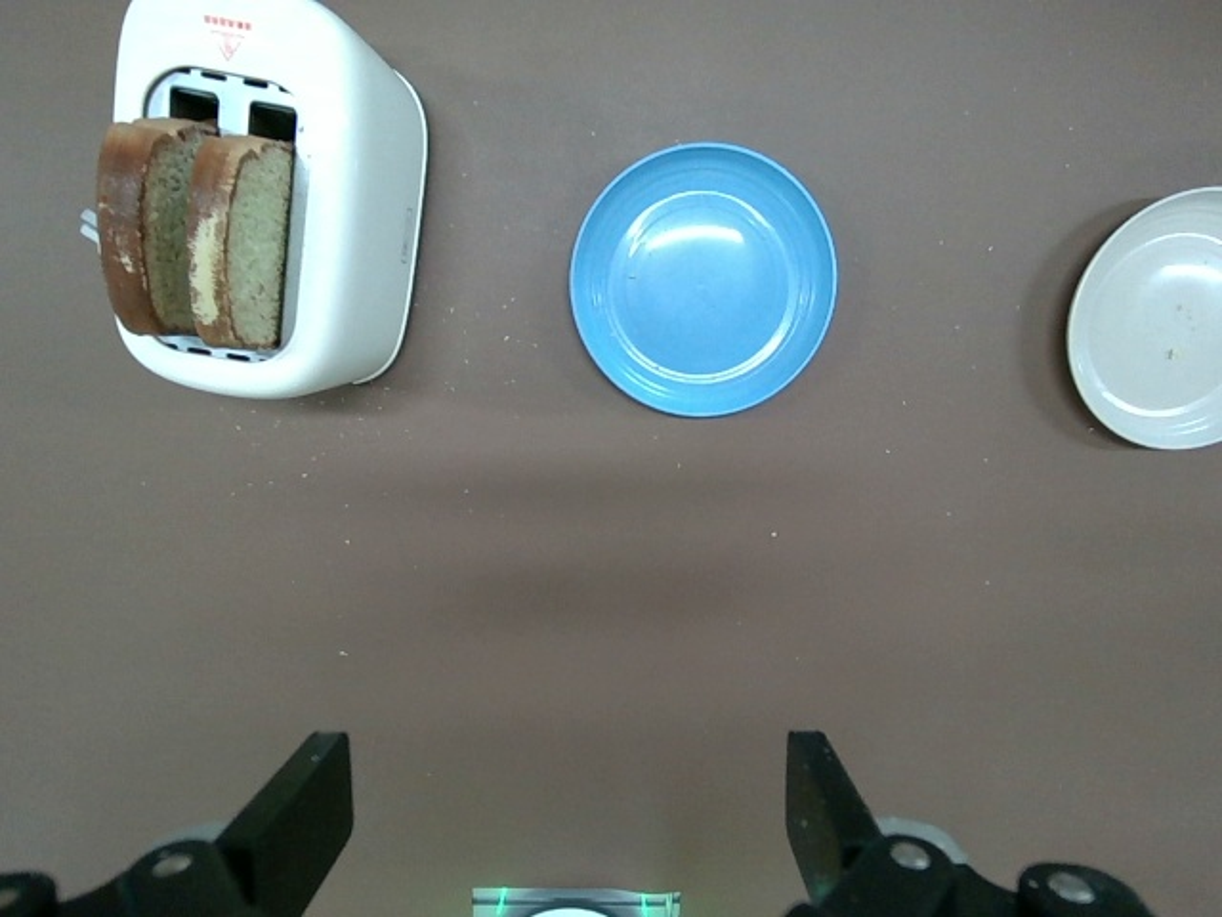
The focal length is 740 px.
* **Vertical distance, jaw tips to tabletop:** 44.1 cm
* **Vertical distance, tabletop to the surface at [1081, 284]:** 2.1 cm
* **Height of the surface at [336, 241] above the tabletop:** 15.7 cm
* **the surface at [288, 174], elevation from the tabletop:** 16.6 cm
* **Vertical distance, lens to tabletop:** 58.8 cm
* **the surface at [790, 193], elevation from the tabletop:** 2.1 cm
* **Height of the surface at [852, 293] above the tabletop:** 0.0 cm
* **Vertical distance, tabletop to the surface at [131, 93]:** 16.0 cm
